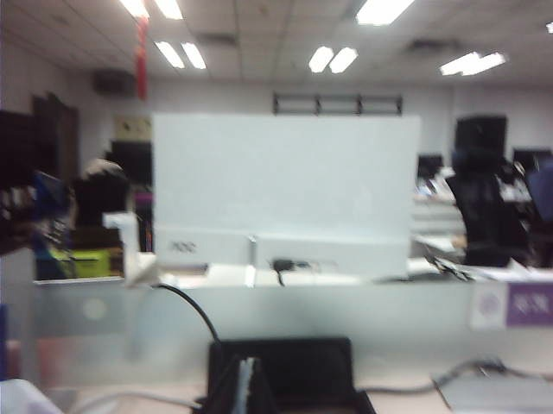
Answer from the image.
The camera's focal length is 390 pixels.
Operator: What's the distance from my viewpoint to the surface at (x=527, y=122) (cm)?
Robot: 610.9 cm
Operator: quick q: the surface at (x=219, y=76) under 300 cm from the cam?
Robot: No
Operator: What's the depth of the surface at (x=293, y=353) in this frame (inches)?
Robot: 24.3 in
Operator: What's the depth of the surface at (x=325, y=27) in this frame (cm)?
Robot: 440.9 cm
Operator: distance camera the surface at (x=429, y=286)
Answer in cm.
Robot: 64.6 cm
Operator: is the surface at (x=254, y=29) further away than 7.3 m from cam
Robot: No
